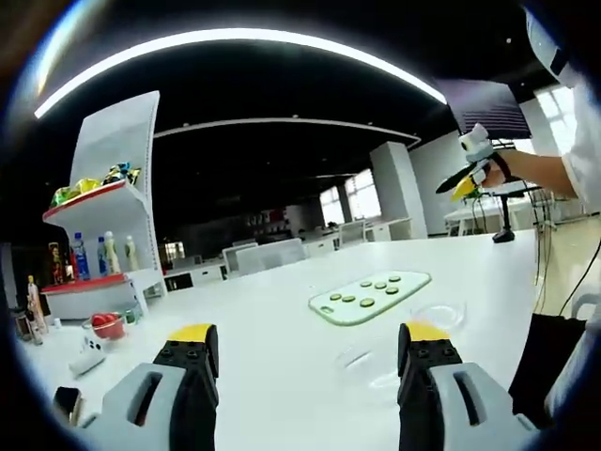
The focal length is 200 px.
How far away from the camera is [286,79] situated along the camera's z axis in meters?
2.05

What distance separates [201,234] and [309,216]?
267.9cm

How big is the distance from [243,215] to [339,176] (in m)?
2.92

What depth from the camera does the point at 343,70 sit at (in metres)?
2.02

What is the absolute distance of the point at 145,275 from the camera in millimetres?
623

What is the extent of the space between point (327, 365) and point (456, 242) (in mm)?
738

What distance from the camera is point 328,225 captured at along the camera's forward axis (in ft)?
17.30

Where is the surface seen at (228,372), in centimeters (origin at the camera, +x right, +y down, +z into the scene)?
(-11.6, 21.4, 22.2)

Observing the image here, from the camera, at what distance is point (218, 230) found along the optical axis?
409.5 centimetres

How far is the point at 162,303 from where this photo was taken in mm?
672

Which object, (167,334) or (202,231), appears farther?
(202,231)

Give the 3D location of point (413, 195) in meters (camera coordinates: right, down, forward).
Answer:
(2.546, -0.781, 4.192)

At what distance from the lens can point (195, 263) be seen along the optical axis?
3379mm

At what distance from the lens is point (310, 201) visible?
517.9 centimetres

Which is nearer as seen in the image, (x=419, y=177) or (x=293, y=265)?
(x=293, y=265)

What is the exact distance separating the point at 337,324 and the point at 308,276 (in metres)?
0.45

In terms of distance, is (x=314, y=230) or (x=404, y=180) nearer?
(x=404, y=180)
